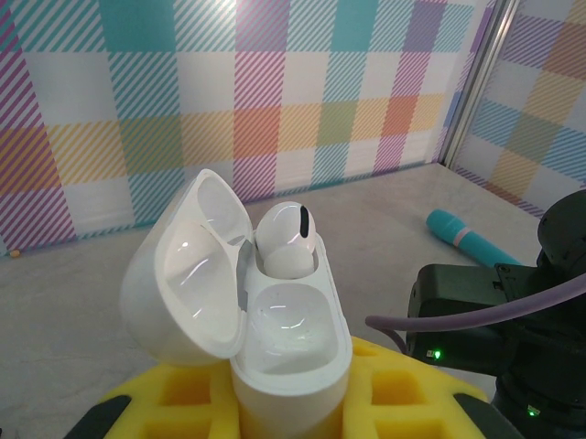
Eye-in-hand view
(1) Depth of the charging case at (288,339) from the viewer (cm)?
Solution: 6.6 centimetres.
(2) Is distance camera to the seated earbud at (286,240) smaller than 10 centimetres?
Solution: Yep.
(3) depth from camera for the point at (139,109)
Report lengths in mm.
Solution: 505 millimetres.
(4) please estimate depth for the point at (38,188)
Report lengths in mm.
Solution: 492 millimetres.
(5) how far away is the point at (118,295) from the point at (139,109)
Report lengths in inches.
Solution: 10.2 inches.
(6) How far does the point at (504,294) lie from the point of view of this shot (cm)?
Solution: 22.6 centimetres.
